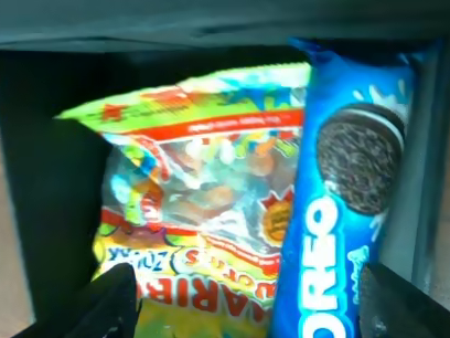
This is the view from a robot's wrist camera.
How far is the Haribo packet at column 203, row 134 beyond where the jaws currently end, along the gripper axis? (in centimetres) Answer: 10.1
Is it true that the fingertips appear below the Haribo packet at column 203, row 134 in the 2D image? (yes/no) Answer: yes
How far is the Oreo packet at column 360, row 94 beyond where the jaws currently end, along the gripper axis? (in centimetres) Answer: 5.5
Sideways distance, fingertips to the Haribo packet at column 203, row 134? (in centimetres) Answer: 2.1 left
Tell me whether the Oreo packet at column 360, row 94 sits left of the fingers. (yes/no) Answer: no
